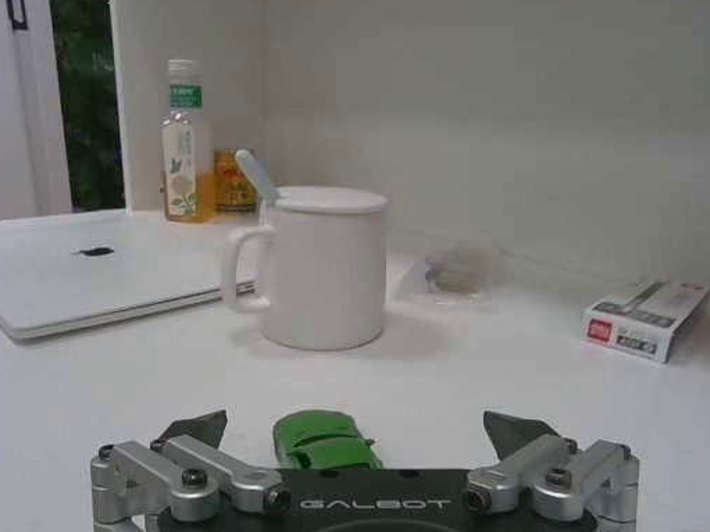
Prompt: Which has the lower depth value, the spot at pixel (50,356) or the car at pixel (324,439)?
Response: car at pixel (324,439)

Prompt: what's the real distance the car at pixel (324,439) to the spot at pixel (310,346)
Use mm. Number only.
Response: 133

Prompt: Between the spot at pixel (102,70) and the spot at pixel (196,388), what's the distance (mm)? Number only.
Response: 2346

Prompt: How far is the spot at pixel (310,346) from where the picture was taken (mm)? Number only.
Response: 355

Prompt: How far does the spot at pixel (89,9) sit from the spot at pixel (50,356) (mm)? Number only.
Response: 2330

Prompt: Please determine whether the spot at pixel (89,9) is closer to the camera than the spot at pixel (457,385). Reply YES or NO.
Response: NO.

